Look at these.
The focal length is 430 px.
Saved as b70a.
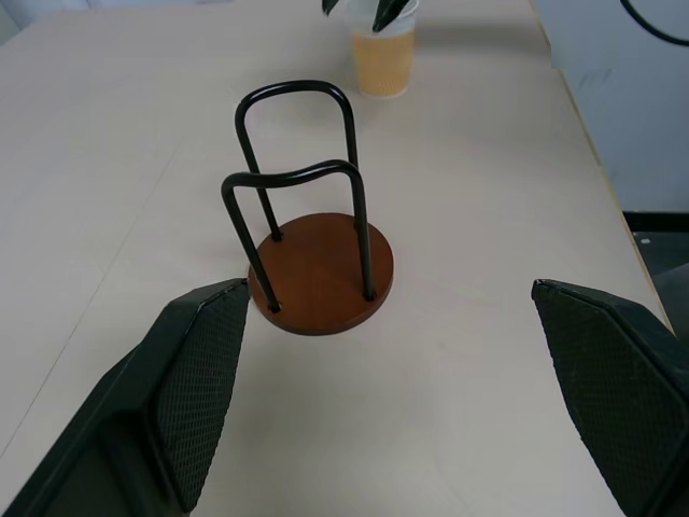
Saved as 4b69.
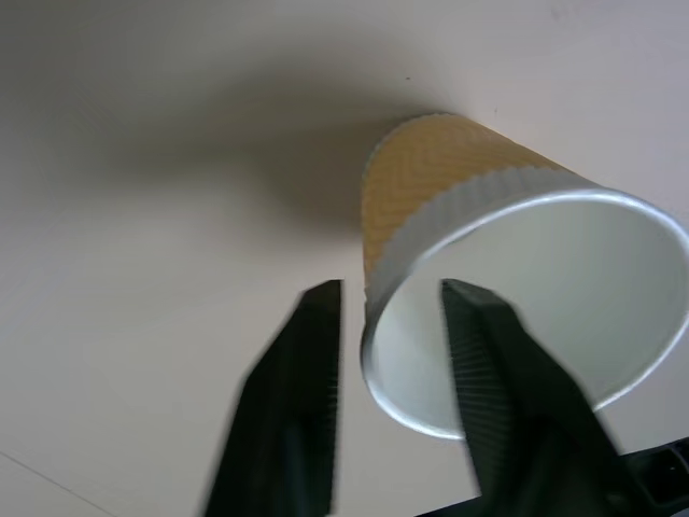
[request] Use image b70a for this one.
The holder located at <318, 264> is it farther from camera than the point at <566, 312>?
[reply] Yes
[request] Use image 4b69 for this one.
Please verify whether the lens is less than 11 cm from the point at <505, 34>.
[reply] No
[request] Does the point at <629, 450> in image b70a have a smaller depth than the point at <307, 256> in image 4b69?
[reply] Yes
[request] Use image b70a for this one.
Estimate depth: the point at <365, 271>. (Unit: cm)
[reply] 24.4 cm
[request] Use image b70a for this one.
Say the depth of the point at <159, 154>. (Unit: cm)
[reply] 41.4 cm
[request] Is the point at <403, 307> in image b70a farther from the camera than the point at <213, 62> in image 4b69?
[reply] Yes
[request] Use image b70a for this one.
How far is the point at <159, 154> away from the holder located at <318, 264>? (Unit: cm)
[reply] 22.7 cm
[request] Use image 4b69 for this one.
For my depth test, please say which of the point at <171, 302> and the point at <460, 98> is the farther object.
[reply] The point at <171, 302>
